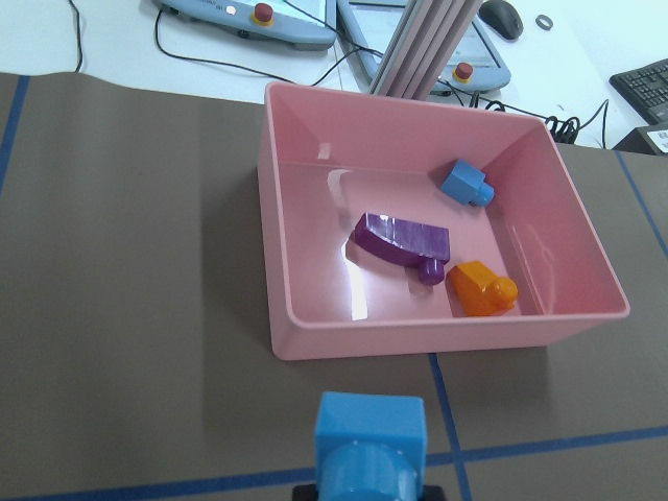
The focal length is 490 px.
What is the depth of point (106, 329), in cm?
40.0
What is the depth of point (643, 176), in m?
0.744
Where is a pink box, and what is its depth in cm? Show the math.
Location: (344, 156)
Edges: (436, 104), (449, 350)
Apparent span = √((449 - 436)² + (350 - 104)²) = 246 px
Real span ≈ 25.4 cm
Depth = focal length × real span / apparent span = 490 × 25.4 / 246 = 50.6 cm
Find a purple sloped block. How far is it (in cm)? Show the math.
Location: (402, 242)
Edges: (352, 238), (449, 259)
Apparent span = √((449 - 352)² + (259 - 238)²) = 99 px
Real span ≈ 10.2 cm
Depth = focal length × real span / apparent span = 490 × 10.2 / 99 = 50.5 cm
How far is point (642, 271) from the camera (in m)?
0.633
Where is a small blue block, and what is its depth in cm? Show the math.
Location: (464, 185)
Edges: (450, 174), (491, 200)
Apparent span = √((491 - 450)² + (200 - 174)²) = 49 px
Real span ≈ 5.9 cm
Depth = focal length × real span / apparent span = 490 × 5.9 / 49 = 59.0 cm
